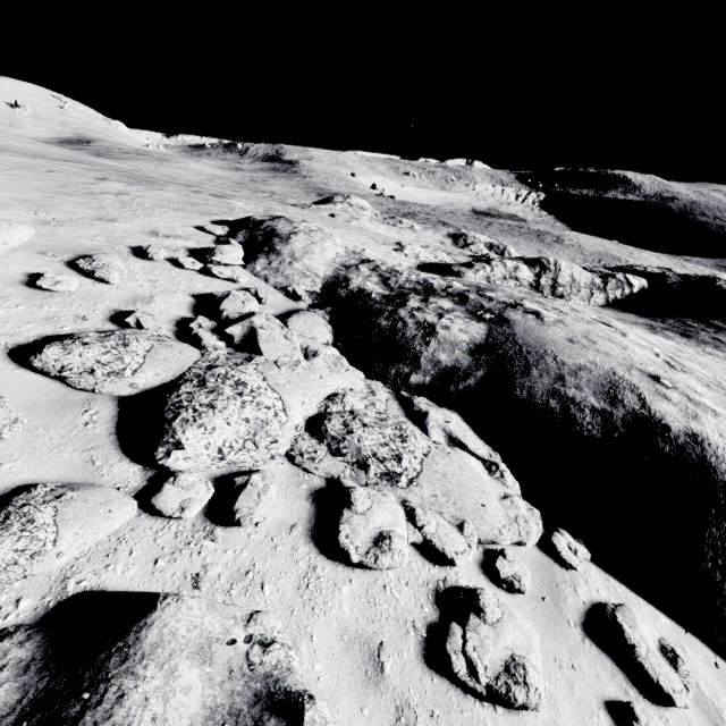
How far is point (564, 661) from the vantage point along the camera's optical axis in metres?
3.93

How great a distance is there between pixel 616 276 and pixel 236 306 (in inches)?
832

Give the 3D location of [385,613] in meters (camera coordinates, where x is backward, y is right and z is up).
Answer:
(-3.52, 0.21, -2.43)

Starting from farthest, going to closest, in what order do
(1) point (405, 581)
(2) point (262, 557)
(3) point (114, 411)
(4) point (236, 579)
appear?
(3) point (114, 411) > (1) point (405, 581) > (2) point (262, 557) > (4) point (236, 579)

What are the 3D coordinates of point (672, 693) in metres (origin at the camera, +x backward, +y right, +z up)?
(-3.98, 3.39, -3.63)

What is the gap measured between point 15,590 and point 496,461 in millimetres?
5755

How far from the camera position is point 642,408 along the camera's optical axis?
604cm

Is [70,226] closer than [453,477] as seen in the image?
No

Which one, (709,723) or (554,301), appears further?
(554,301)

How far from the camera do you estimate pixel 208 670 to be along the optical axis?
7.36 ft

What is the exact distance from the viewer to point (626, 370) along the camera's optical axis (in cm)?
697

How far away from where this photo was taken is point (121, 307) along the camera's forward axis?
19.3 ft

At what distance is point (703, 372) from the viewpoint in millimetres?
8492

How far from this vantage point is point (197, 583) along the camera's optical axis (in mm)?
3059

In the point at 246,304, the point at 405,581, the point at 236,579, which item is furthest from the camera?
the point at 246,304

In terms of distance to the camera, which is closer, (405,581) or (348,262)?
(405,581)

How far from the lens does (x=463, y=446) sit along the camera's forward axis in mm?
5922

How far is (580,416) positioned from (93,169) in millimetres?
19034

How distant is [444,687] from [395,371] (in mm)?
4600

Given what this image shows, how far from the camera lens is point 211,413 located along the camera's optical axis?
4156 mm

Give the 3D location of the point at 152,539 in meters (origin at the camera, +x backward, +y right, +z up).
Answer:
(-3.23, -1.87, -1.57)

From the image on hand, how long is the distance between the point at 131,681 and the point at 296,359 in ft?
13.7

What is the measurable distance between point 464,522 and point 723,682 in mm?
3978
